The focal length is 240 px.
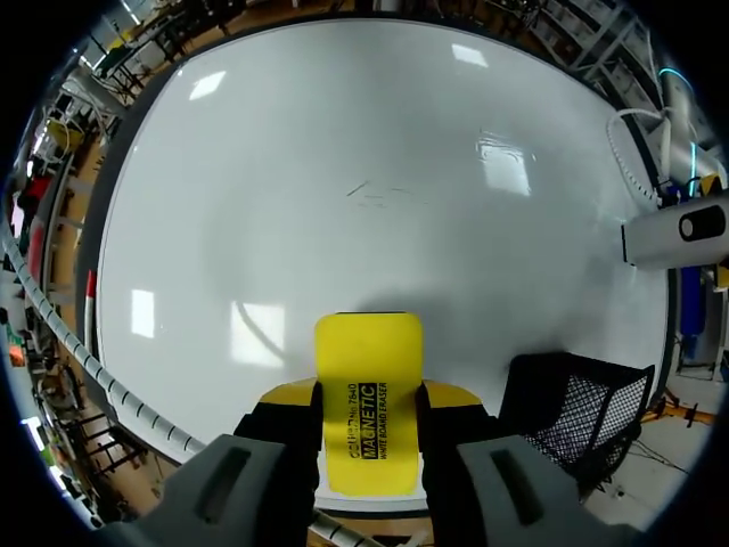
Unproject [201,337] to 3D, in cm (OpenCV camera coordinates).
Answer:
(-13.6, 4.7, 15.4)

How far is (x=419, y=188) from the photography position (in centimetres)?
16.4

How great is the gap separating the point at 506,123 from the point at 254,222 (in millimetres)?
247

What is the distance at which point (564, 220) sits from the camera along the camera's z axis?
0.537ft

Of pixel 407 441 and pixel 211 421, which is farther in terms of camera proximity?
pixel 211 421

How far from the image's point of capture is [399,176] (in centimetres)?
16.5

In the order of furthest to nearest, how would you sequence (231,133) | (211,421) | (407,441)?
(231,133), (211,421), (407,441)

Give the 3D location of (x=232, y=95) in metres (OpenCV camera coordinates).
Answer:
(-0.153, -0.205, 0.175)

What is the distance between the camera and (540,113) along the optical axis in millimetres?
175

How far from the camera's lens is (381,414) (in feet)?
0.297

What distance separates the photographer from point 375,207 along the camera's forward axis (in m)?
0.163

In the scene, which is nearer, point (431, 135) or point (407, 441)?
point (407, 441)

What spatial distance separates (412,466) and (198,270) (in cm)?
19.8

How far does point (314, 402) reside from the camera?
82 mm

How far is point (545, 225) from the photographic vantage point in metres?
0.163

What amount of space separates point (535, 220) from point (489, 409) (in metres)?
0.158

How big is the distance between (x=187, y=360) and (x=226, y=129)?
0.715 ft
